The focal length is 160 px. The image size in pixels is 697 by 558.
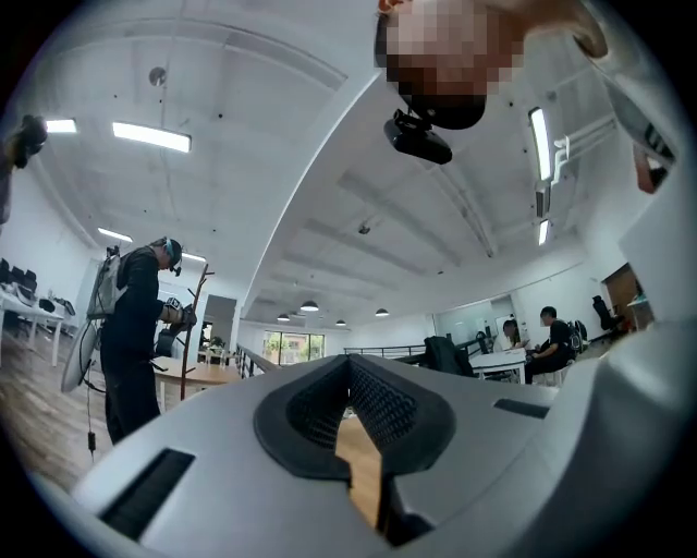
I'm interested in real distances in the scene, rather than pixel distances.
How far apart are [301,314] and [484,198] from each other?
7.113 metres

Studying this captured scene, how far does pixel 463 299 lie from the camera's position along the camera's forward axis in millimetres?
5106

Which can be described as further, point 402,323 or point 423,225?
point 402,323

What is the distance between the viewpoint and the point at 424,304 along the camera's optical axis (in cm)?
602.0

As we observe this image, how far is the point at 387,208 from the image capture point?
9.513 ft

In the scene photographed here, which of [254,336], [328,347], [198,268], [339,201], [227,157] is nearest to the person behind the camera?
[227,157]

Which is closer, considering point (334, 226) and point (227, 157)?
point (227, 157)

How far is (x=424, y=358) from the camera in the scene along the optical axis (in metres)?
1.353

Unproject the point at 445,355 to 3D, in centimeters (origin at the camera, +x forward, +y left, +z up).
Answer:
(129.5, -91.1, -71.8)

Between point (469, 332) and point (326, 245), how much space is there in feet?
19.650

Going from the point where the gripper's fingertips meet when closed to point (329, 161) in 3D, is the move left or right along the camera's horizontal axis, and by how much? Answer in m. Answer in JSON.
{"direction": "left", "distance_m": 0.110}

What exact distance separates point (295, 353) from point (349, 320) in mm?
2739

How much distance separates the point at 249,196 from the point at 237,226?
951 millimetres

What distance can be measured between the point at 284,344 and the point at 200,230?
519.2 cm

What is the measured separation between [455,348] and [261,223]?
12.546ft

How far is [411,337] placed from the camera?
20.944 feet

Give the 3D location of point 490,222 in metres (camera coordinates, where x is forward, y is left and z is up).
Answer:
(3.026, -3.370, 1.291)

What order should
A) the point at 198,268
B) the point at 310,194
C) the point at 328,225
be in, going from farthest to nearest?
the point at 198,268
the point at 328,225
the point at 310,194

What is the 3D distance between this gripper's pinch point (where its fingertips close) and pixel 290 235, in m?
1.569

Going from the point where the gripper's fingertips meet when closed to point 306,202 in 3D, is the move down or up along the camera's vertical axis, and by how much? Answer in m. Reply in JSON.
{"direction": "up", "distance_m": 0.617}

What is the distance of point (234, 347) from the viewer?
3.793 meters

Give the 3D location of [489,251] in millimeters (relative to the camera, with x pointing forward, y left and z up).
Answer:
(4021, -4307, 805)

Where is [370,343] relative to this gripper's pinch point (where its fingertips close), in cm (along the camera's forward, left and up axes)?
(684.6, -105.8, -287.9)

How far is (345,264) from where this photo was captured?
4.574m

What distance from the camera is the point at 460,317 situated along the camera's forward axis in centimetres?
577.8

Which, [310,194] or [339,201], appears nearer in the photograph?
[310,194]

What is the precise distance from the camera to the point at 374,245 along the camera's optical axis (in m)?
3.966
